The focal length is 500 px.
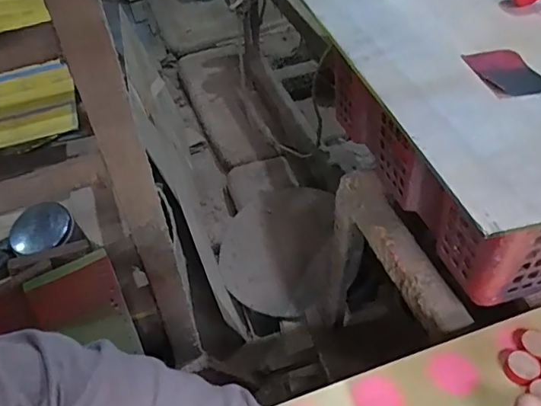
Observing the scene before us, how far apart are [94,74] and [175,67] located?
1529 millimetres

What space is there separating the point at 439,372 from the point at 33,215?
522 millimetres

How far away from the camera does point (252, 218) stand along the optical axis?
3.899 ft

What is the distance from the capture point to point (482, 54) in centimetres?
38.7

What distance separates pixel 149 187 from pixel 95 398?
27.9cm

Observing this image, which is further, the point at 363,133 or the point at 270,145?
the point at 270,145

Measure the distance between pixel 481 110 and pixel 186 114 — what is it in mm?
1418

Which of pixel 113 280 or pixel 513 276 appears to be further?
pixel 113 280

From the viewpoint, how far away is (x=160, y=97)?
1045 millimetres

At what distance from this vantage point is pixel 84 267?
55.6 centimetres

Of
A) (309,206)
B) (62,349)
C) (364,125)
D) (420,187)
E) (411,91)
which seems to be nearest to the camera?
(62,349)

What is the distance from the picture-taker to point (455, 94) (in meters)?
0.354

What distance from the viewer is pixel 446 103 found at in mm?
346

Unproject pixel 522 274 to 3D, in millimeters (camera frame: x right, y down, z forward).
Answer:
(198, 55, 408)

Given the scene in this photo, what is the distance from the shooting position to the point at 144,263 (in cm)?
63.1

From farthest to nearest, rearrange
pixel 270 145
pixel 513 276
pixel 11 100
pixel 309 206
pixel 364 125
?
pixel 270 145 → pixel 309 206 → pixel 11 100 → pixel 364 125 → pixel 513 276

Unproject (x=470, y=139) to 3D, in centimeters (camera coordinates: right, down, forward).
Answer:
(12.5, -4.0, 31.8)

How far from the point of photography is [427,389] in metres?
0.389

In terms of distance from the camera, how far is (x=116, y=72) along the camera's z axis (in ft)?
1.391

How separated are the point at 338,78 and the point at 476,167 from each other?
32.7cm

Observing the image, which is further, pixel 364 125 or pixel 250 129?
pixel 250 129

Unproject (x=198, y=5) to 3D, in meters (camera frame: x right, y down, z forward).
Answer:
(-0.304, -0.835, 2.073)

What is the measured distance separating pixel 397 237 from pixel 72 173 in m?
0.336
